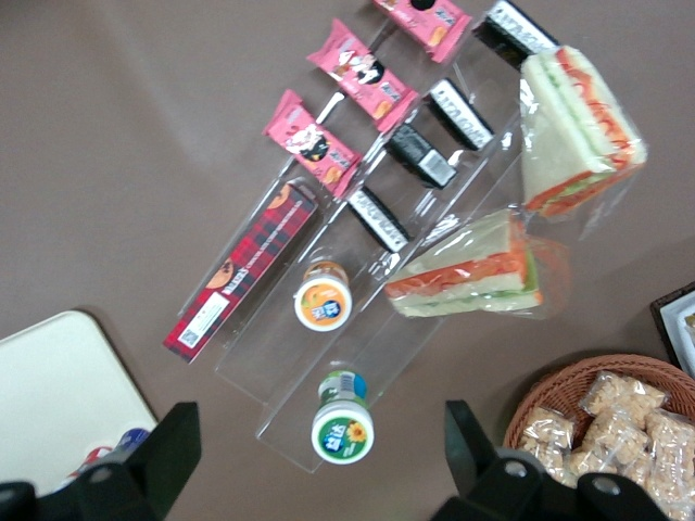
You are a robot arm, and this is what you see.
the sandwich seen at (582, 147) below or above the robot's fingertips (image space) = Above.
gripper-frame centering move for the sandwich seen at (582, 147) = Right 18 centimeters and up 12 centimeters.
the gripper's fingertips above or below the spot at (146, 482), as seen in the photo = Above.
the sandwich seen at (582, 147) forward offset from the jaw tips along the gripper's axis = 17 centimeters.
